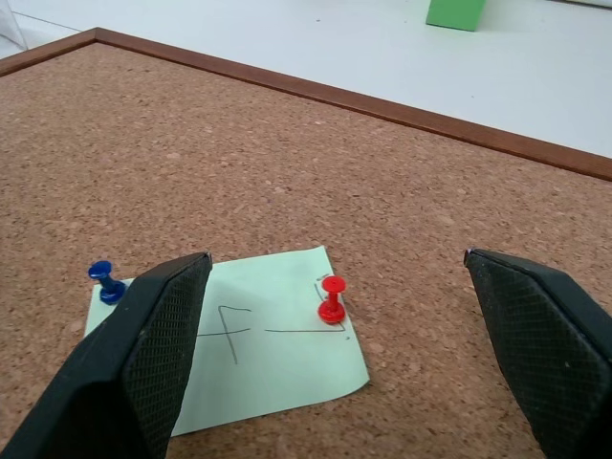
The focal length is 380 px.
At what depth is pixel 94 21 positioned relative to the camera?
328 mm

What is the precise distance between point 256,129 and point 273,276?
0.307 ft

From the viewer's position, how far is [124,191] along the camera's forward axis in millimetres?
151

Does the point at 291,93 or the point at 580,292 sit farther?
the point at 291,93

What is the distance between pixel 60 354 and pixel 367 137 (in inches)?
6.02

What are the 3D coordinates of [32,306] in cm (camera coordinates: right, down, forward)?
(-8.1, 2.3, 11.3)

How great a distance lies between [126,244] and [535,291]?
122 mm

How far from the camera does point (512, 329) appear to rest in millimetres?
81

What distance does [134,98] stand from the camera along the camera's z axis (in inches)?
8.21

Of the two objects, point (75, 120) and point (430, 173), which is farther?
point (75, 120)

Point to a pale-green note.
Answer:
(251, 347)

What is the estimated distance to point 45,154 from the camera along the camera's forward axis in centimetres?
16.8

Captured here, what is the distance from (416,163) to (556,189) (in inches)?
2.37

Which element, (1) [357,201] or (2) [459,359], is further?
(1) [357,201]

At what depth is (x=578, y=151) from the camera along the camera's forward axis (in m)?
0.180

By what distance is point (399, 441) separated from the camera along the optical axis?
3.55 inches

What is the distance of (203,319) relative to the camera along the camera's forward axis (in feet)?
0.365

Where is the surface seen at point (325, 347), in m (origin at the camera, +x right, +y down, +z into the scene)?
(0.007, 0.033, 0.106)
